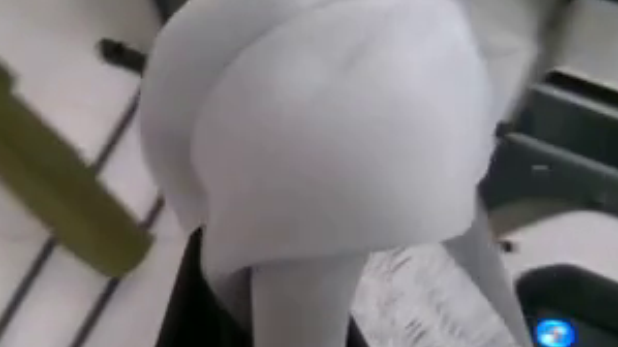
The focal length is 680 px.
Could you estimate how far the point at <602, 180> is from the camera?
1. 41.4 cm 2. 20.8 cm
1. 41.4 cm
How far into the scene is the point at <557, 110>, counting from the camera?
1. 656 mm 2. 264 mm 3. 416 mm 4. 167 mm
3. 416 mm
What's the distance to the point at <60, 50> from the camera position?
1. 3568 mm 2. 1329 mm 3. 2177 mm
2. 1329 mm
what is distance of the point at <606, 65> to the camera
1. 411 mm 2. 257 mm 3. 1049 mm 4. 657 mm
1. 411 mm
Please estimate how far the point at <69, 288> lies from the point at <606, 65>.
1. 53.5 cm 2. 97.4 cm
2. 97.4 cm
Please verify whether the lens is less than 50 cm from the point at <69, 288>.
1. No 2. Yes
1. No
